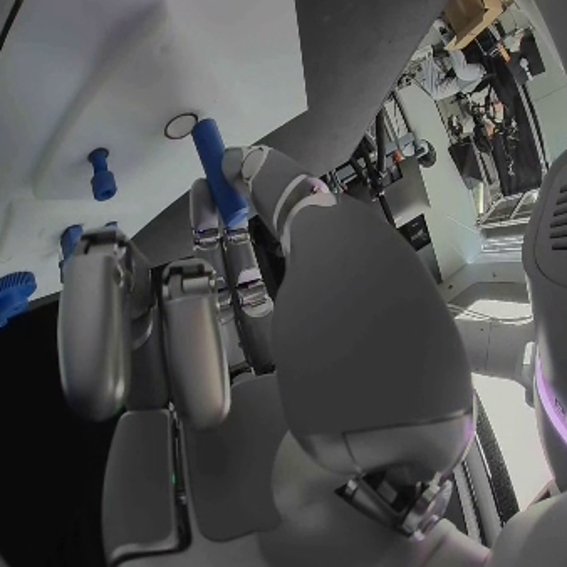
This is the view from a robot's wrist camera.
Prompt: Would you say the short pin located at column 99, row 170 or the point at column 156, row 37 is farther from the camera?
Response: The short pin located at column 99, row 170.

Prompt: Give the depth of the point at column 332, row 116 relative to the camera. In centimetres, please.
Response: 26cm.

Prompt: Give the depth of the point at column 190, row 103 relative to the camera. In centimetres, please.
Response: 10cm.

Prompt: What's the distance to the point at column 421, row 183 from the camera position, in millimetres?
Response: 1316mm.

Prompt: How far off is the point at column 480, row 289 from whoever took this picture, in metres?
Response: 2.31m.

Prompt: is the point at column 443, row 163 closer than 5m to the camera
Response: Yes.

